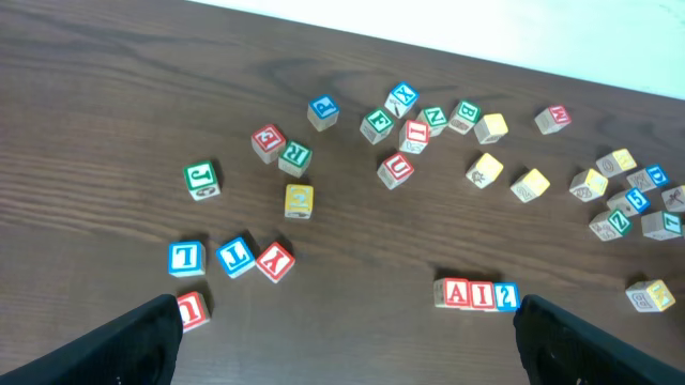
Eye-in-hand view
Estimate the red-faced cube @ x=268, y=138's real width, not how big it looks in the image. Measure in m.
0.037 meters
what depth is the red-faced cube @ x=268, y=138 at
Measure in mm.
410 millimeters
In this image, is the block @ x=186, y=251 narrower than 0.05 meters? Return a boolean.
true
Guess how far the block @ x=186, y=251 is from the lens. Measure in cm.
35.0 centimeters
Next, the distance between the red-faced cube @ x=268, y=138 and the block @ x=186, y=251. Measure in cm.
15.4 centimeters
